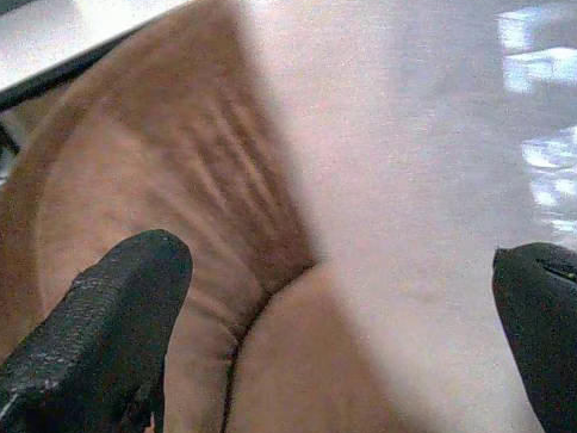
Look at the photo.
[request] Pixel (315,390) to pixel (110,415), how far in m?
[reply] about 0.533 m
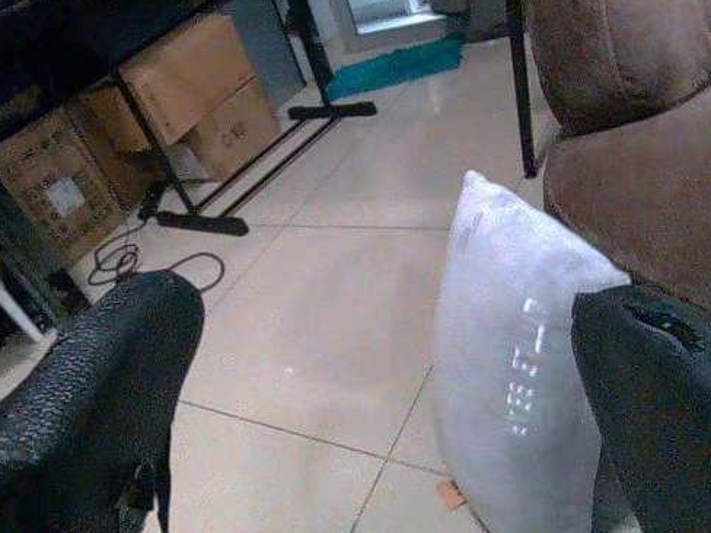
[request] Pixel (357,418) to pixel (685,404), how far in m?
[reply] about 0.919 m
